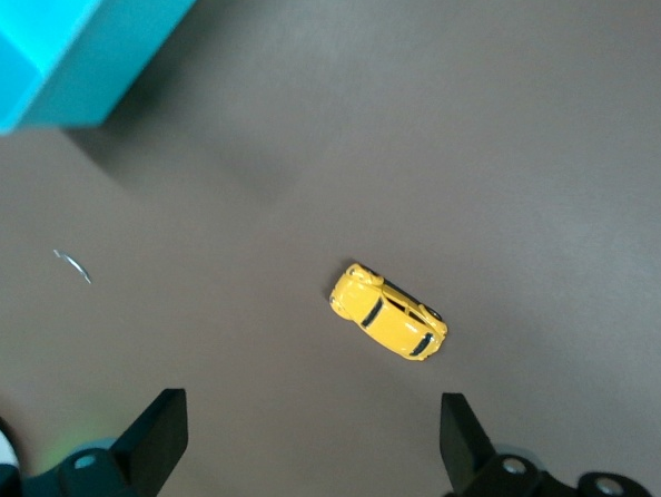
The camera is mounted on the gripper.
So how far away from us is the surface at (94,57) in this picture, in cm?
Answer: Around 30.9 centimetres.
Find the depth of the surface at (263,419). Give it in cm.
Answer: Estimated at 43.8 centimetres.
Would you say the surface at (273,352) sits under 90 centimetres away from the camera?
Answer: yes
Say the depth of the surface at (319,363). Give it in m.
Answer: 0.416 metres, roughly.
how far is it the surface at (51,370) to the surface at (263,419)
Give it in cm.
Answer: Around 23.4 centimetres, point to point.
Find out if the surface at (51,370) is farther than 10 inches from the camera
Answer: yes
